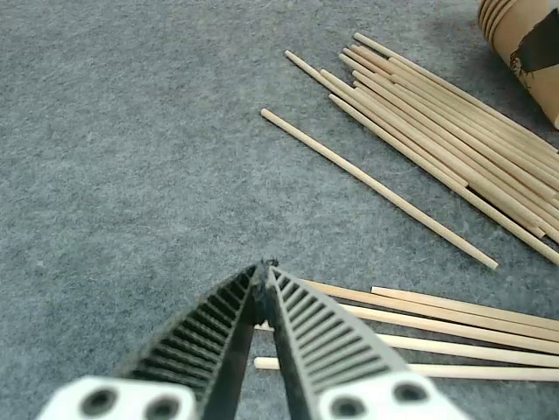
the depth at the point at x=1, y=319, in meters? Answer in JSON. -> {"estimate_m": 0.230}
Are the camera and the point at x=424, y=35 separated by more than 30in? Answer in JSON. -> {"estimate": false}
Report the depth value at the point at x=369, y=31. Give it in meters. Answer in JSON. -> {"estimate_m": 0.367}
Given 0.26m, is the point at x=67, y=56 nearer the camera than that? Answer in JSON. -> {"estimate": false}
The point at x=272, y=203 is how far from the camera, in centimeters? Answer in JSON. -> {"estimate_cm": 26.3}
